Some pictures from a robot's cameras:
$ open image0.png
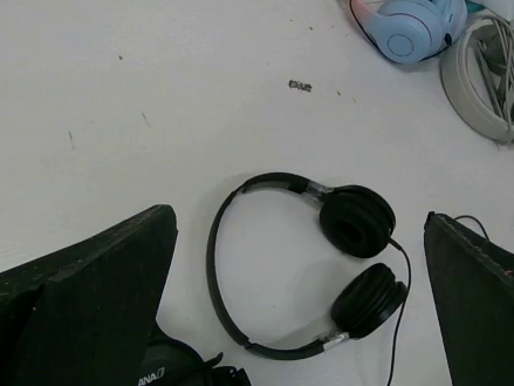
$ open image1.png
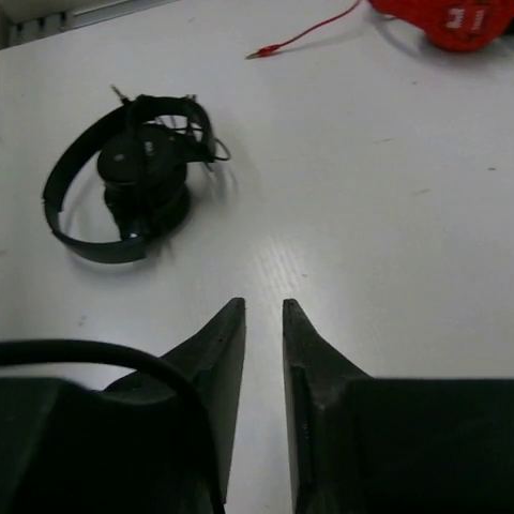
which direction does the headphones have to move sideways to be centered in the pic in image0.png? left
